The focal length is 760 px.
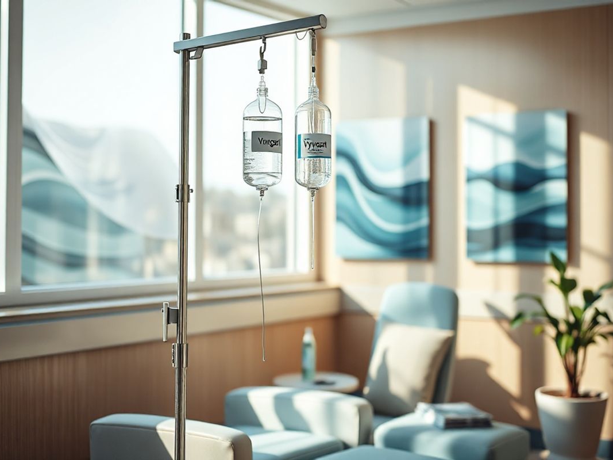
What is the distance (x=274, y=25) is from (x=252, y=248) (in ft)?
8.99

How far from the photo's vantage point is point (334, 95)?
498 cm

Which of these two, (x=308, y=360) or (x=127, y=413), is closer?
(x=127, y=413)

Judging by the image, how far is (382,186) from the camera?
4751mm

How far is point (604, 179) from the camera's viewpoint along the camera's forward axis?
162 inches

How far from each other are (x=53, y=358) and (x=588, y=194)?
289 cm

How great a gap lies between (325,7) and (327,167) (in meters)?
3.03

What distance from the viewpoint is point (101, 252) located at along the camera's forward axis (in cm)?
357

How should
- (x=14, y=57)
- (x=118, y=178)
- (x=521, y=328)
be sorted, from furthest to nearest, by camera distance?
(x=521, y=328)
(x=118, y=178)
(x=14, y=57)

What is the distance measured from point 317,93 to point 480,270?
2825 millimetres

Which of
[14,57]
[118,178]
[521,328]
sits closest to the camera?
[14,57]

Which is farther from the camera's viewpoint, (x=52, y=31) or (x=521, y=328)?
(x=521, y=328)

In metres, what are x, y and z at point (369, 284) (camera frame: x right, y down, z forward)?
(0.40, 0.35, 4.83)

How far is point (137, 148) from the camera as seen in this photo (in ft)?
12.3

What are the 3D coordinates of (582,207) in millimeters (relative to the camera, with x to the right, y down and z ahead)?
(1533, -126, 4179)

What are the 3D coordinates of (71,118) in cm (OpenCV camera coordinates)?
(-106, -50, 342)

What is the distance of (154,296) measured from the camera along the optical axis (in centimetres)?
374

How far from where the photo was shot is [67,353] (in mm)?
3094

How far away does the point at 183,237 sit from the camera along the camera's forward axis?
1.94m

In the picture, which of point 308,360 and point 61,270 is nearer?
point 61,270

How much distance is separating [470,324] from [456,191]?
0.80 m

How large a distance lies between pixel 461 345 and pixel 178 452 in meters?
2.90

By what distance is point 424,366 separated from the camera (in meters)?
3.70
